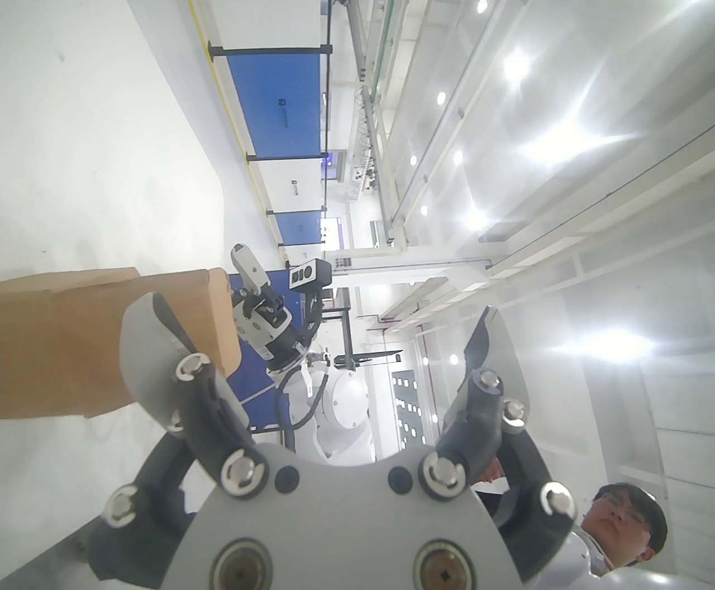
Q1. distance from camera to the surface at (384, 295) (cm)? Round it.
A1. around 758 cm

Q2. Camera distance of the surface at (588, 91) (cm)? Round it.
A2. around 299 cm

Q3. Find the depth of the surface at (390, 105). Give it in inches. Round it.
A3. around 254 in

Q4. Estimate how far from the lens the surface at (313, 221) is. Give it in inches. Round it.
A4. around 200 in

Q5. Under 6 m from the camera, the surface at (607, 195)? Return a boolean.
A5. true

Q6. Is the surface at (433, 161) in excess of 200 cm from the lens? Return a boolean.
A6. true

